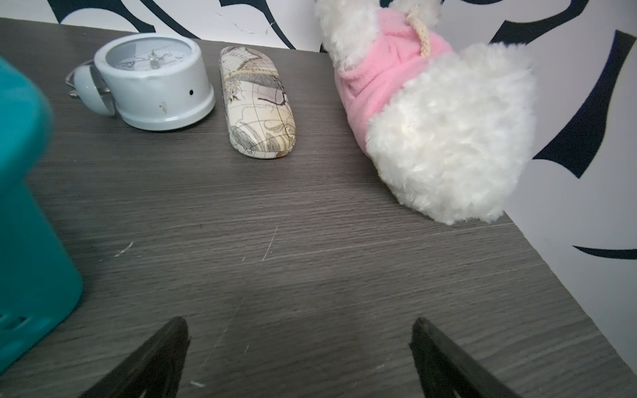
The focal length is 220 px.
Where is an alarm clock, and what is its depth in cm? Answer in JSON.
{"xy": [155, 79], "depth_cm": 17.4}
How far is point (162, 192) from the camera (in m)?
0.17
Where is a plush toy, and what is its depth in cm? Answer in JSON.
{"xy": [430, 120], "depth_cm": 14.0}
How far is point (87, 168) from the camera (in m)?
0.17
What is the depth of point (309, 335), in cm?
13.1
